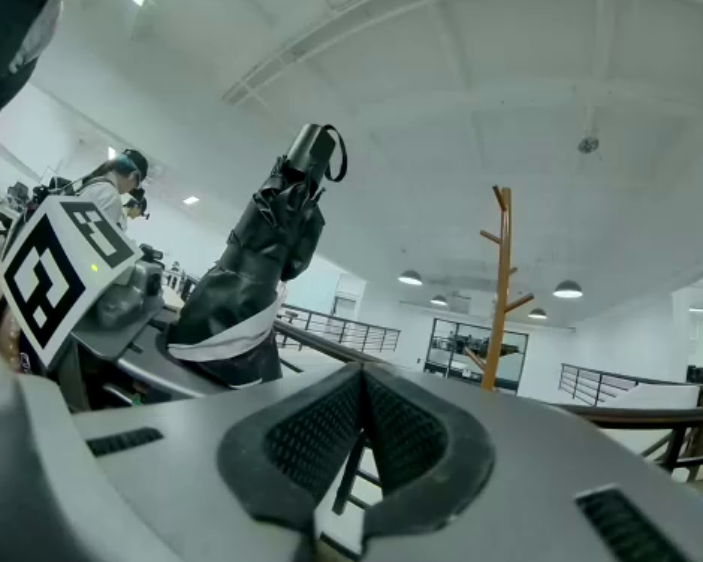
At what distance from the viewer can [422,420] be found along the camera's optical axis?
7.2 cm

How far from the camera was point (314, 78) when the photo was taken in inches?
78.97

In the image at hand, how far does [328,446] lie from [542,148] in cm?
335.6

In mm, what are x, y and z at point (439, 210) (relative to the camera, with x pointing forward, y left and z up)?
(3919, -1650, 1315)

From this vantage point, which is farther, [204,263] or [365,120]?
[204,263]

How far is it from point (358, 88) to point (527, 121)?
197.4 centimetres

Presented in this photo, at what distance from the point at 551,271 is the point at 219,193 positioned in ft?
23.947

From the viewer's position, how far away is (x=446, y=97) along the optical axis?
183.7cm

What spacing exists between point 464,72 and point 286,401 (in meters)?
2.719

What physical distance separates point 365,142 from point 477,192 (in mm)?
1955

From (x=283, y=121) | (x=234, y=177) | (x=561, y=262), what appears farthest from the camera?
(x=561, y=262)

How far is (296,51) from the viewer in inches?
62.26

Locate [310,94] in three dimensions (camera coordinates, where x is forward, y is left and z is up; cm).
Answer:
(227.0, 55.6, 232.7)

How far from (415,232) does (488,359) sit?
4.688 m

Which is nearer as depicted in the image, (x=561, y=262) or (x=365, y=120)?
(x=365, y=120)

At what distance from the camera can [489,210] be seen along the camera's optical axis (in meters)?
3.422

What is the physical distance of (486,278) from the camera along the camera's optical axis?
601.2 centimetres

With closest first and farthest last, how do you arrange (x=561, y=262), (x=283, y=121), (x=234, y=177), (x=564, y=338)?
(x=283, y=121)
(x=234, y=177)
(x=561, y=262)
(x=564, y=338)

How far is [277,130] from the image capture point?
115.09 inches

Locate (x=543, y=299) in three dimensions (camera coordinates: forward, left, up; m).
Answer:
(5.146, -5.315, -0.681)

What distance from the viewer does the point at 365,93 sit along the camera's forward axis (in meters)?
2.088

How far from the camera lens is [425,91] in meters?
1.855

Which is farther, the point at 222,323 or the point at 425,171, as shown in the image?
the point at 425,171
